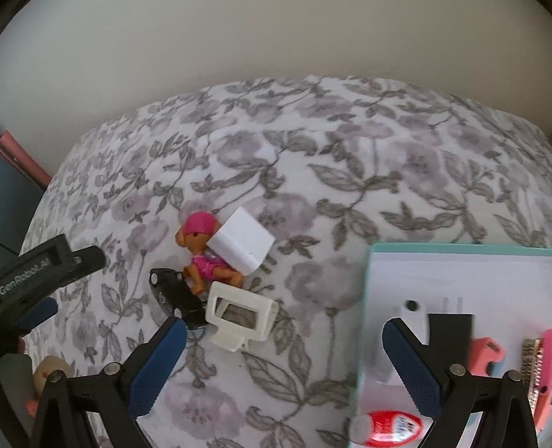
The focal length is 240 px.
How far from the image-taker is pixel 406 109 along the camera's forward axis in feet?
0.87

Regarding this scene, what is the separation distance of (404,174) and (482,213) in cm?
9.8

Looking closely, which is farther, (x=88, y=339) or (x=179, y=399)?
(x=88, y=339)

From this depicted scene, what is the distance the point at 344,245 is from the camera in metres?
0.20

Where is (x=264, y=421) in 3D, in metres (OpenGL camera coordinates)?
(-0.011, -0.155, -0.139)

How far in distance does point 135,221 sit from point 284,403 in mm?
270

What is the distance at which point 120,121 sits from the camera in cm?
47.4

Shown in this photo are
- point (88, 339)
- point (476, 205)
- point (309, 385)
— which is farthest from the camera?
point (88, 339)

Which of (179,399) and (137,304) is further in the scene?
(137,304)

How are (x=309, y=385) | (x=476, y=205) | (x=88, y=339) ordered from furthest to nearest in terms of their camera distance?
1. (x=88, y=339)
2. (x=476, y=205)
3. (x=309, y=385)

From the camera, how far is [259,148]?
0.27 m

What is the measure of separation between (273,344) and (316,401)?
0.06 m

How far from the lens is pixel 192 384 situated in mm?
165

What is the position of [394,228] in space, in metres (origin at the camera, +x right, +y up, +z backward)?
(0.106, -0.002, -0.194)

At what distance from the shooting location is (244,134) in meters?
0.28

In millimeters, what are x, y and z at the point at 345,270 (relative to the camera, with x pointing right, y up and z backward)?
(57, -38, -187)

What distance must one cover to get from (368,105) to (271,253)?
0.24 meters

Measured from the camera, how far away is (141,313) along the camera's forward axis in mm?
209

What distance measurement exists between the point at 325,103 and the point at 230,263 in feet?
0.83

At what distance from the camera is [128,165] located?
347mm

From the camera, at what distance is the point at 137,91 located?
456mm

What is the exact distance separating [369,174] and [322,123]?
9.9 centimetres

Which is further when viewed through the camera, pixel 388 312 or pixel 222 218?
pixel 222 218
